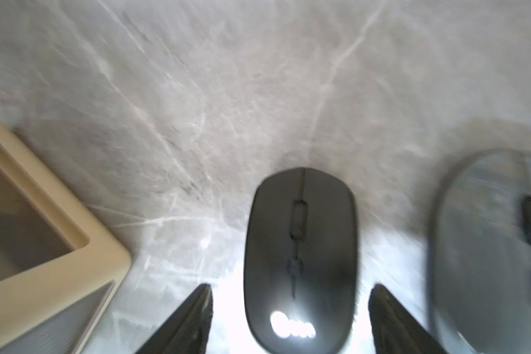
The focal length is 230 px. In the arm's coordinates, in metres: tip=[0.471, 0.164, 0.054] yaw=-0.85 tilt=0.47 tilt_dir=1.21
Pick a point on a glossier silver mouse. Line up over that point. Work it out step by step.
Glossier silver mouse: at (517, 263)
Where the gripper would land: (297, 281)
Offset right in the image ≈ 0.085 m
Offset up in the image ≈ 0.018 m
Image right, in the arm's axes = (cos(yaw), sin(yaw)) = (cos(-0.85), sin(-0.85)) = (0.660, -0.751)
Image up, in the arm's axes = (-sin(yaw), cos(yaw)) = (0.751, 0.660)
Move = offset right * image right + offset up * image up = 0.085 * (0.660, -0.751) + 0.018 * (0.751, 0.660) = (0.070, -0.052) m
Goal = tip + move = (0.471, 0.164) + (0.070, -0.052) = (0.541, 0.112) m
Distance to move = sqrt(0.070^2 + (-0.052)^2) = 0.087 m
Lined up already (within 0.02 m)? 0.087 >= 0.02, so no
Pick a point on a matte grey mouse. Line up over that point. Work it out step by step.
Matte grey mouse: at (300, 263)
Where the gripper would land: (297, 281)
Offset right in the image ≈ 0.001 m
Offset up in the image ≈ 0.007 m
Image right, in the arm's axes = (cos(yaw), sin(yaw)) = (cos(-0.85), sin(-0.85)) = (0.660, -0.751)
Image up, in the arm's axes = (-sin(yaw), cos(yaw)) = (0.751, 0.660)
Move = offset right * image right + offset up * image up = 0.001 * (0.660, -0.751) + 0.007 * (0.751, 0.660) = (0.006, 0.004) m
Goal = tip + move = (0.471, 0.164) + (0.006, 0.004) = (0.477, 0.168) m
Distance to move = sqrt(0.006^2 + 0.004^2) = 0.007 m
Lined up already (within 0.02 m)? 0.007 < 0.02, so yes
